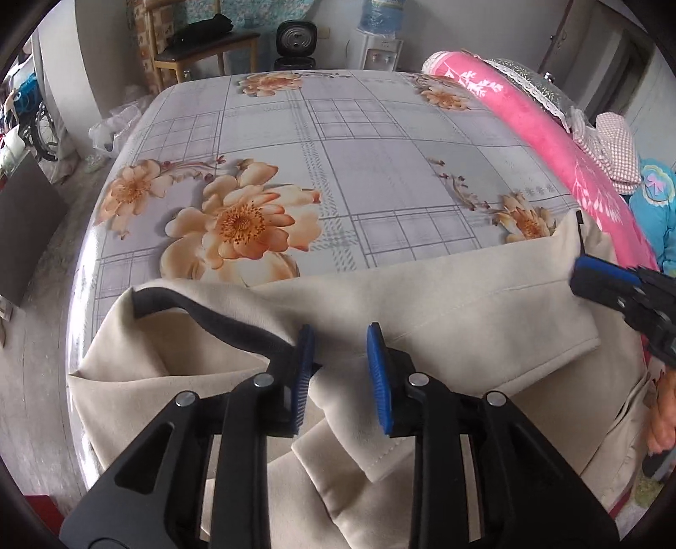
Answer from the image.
Which has the lower depth value, the surface at (427, 310) or the surface at (231, 387)? -> surface at (231, 387)
What distance is the surface at (491, 143) from the camera at, in cm? -> 27.7
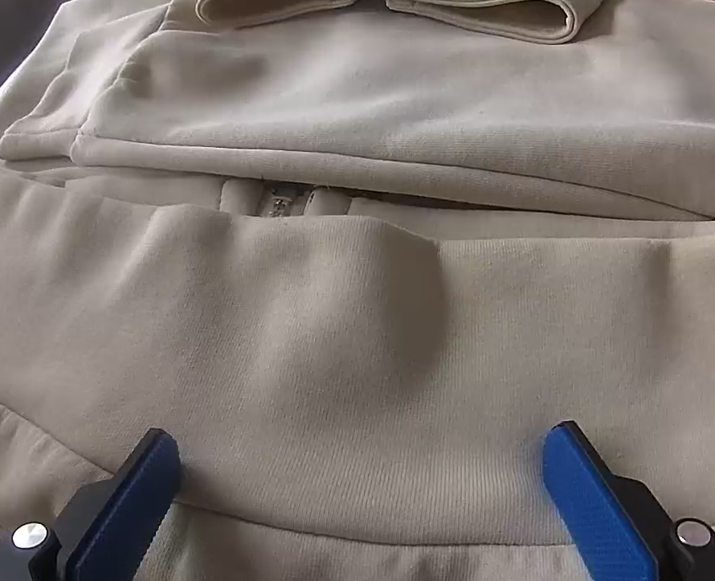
Which has the lower depth value, the surface at (135, 149) or the surface at (350, 401)? -> surface at (350, 401)
What distance is the surface at (167, 237) from the camera at, in cm? -> 14.9
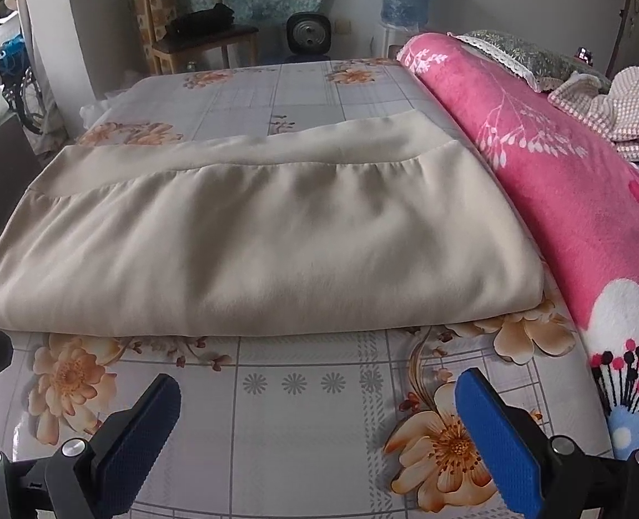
Which has the lower depth value, the surface at (337, 155) or the surface at (489, 348)? -> surface at (489, 348)
What distance is the surface at (474, 505) from the camera at, in cm? -> 14.4
